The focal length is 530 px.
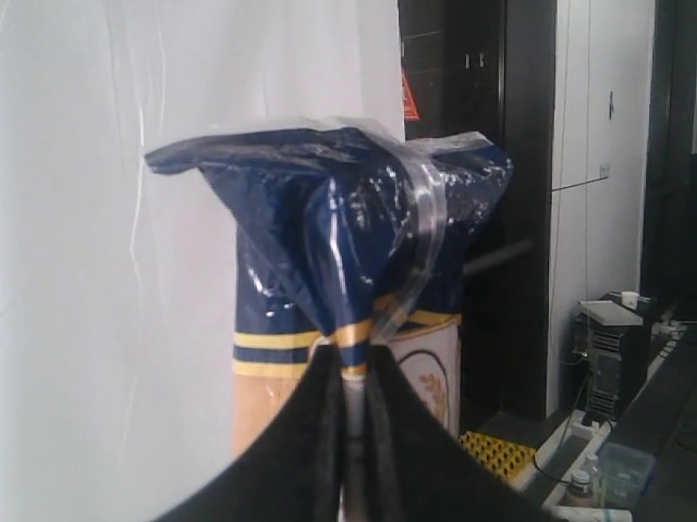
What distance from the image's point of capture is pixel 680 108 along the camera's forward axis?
3697 mm

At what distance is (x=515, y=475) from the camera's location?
2.239 metres

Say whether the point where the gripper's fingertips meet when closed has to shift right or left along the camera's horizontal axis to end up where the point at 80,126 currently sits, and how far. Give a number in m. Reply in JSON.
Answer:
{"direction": "left", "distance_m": 0.251}

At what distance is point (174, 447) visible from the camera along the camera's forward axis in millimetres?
618

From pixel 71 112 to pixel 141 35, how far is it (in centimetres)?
10.7

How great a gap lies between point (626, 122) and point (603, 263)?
0.817 m

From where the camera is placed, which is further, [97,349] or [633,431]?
[633,431]

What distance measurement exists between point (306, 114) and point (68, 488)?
49.9 cm

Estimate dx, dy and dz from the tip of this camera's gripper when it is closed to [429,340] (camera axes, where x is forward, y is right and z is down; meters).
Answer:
(0.016, 0.019, -0.006)

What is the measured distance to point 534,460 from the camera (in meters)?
2.353

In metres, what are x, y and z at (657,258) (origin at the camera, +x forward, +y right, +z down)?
(3.821, 2.190, 0.144)

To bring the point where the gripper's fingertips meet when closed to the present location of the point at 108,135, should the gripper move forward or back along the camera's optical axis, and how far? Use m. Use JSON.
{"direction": "forward", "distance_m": 0.405}

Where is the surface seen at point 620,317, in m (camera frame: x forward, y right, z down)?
(2.676, 1.352, 0.392)

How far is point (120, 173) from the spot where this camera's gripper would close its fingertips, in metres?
0.485

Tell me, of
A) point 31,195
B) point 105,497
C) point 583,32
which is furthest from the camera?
point 583,32

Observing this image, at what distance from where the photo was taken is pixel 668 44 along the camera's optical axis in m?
3.486

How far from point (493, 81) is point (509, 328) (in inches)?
48.11

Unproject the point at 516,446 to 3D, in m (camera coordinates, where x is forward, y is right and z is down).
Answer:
(2.459, 0.772, 0.951)

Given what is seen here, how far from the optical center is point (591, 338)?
8.794 ft

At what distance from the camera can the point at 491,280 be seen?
2.734 m

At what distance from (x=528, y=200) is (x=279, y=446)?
252.2 cm

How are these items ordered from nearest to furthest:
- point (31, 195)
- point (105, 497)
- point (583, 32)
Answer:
point (31, 195), point (105, 497), point (583, 32)

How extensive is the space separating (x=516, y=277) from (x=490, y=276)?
5.67 inches

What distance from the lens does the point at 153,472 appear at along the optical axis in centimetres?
60.1

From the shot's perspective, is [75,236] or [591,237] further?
[591,237]

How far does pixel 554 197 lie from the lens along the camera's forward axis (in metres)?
2.469

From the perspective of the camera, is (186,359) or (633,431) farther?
(633,431)
